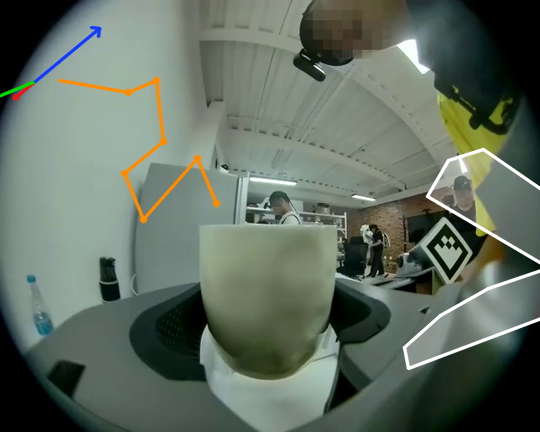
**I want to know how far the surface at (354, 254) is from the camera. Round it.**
About 2.8 meters

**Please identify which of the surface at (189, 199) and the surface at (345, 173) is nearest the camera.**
The surface at (189, 199)

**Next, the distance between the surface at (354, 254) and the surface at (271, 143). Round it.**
About 3.2 meters

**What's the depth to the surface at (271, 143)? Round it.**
About 2.2 meters

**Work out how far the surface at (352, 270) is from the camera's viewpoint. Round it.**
About 2.6 meters

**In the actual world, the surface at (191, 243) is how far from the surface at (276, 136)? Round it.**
About 2.4 meters

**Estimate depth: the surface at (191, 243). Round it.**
About 0.6 meters

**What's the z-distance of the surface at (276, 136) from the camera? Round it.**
About 2.2 meters

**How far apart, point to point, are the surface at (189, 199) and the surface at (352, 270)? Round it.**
About 3.5 meters

